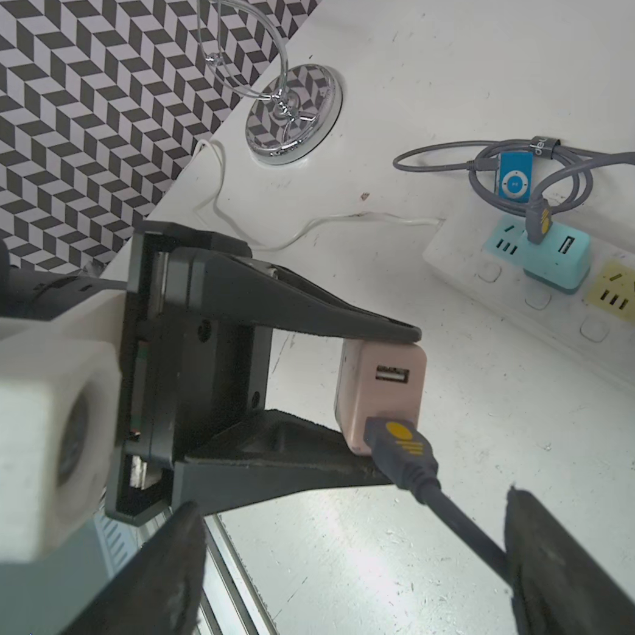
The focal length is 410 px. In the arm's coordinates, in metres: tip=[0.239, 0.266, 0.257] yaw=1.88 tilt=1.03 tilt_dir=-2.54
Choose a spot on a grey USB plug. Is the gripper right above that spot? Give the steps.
Grey USB plug: at (400, 452)
Going straight down, the gripper lands at: (480, 524)
Gap right in the picture ≈ 0.005 m (as if seen from straight overhead; perspective puts the point's pixel left of the landing spot)
Gap up in the picture ≈ 0.017 m
Picture right, in the arm's axes = (cos(yaw), sin(yaw)) = (cos(1.88), sin(1.88)) = (-0.304, 0.953)
Picture up, in the arm's axes = (-sin(yaw), cos(yaw)) = (-0.953, -0.304)
Move = gap right × picture right + gap up × picture up = 0.005 × (-0.304, 0.953) + 0.017 × (-0.953, -0.304) = (-0.018, 0.000) m
Goal = tip + move = (0.239, 0.266) + (-0.018, 0.000) = (0.221, 0.266) m
Distance to move = √((-0.018)² + 0.000²) = 0.018 m
Lined up (within 0.02 m)? 0.018 < 0.02, so yes
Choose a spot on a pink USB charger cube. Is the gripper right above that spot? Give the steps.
Pink USB charger cube: at (377, 391)
Going straight down, the gripper lands at: (480, 524)
Gap right in the picture ≈ -0.004 m
Gap up in the picture ≈ 0.037 m
Picture right, in the arm's axes = (cos(yaw), sin(yaw)) = (cos(1.88), sin(1.88)) = (-0.304, 0.953)
Picture up, in the arm's axes = (-sin(yaw), cos(yaw)) = (-0.953, -0.304)
Move = gap right × picture right + gap up × picture up = -0.004 × (-0.304, 0.953) + 0.037 × (-0.953, -0.304) = (-0.034, -0.015) m
Goal = tip + move = (0.239, 0.266) + (-0.034, -0.015) = (0.205, 0.251) m
Distance to move = √((-0.034)² + (-0.015)²) = 0.037 m
Lined up (within 0.02 m)? 0.037 ≥ 0.02, so no
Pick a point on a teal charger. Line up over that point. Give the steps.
Teal charger: at (559, 260)
Going straight down, the gripper lands at: (480, 524)
Gap right in the picture ≈ 0.084 m
Gap up in the picture ≈ 0.154 m
Picture right, in the arm's axes = (cos(yaw), sin(yaw)) = (cos(1.88), sin(1.88)) = (-0.304, 0.953)
Picture up, in the arm's axes = (-sin(yaw), cos(yaw)) = (-0.953, -0.304)
Move = gap right × picture right + gap up × picture up = 0.084 × (-0.304, 0.953) + 0.154 × (-0.953, -0.304) = (-0.172, 0.033) m
Goal = tip + move = (0.239, 0.266) + (-0.172, 0.033) = (0.067, 0.299) m
Distance to move = √((-0.172)² + 0.033²) = 0.175 m
Lined up already (within 0.02 m)? 0.175 ≥ 0.02, so no
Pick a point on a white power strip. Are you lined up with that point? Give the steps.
White power strip: at (491, 276)
Going straight down, the gripper lands at: (480, 524)
Gap right in the picture ≈ 0.038 m
Gap up in the picture ≈ 0.165 m
Picture right, in the arm's axes = (cos(yaw), sin(yaw)) = (cos(1.88), sin(1.88)) = (-0.304, 0.953)
Picture up, in the arm's axes = (-sin(yaw), cos(yaw)) = (-0.953, -0.304)
Move = gap right × picture right + gap up × picture up = 0.038 × (-0.304, 0.953) + 0.165 × (-0.953, -0.304) = (-0.169, -0.014) m
Goal = tip + move = (0.239, 0.266) + (-0.169, -0.014) = (0.070, 0.252) m
Distance to move = √((-0.169)² + (-0.014)²) = 0.170 m
Lined up (within 0.02 m)? 0.170 ≥ 0.02, so no
